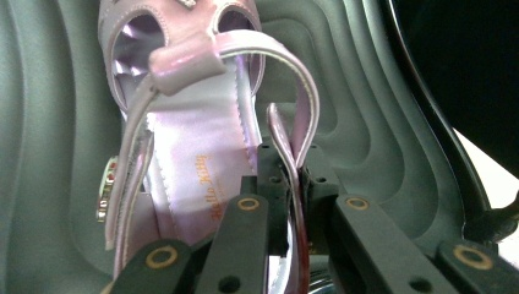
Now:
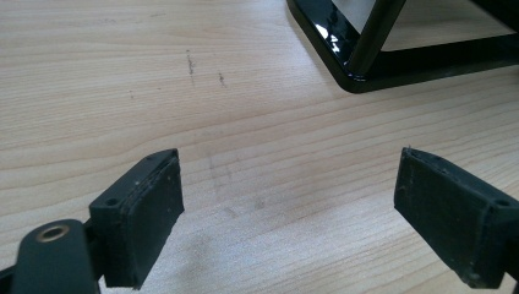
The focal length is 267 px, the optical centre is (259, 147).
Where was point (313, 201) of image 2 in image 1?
out of view
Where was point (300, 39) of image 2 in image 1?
out of view
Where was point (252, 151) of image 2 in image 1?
out of view
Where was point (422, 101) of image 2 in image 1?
out of view
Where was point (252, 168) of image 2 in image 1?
out of view
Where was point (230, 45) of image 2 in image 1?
out of view
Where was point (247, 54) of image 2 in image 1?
out of view
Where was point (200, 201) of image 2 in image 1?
out of view
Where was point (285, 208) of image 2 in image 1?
out of view
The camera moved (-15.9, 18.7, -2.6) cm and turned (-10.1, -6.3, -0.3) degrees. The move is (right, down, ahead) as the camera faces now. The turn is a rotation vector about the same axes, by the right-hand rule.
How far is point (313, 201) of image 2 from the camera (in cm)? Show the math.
Match in image 1: out of view, so can't triangulate
Depth ≈ 15.1 cm
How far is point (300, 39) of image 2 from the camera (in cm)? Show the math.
Match in image 1: out of view, so can't triangulate
Depth ≈ 23.4 cm
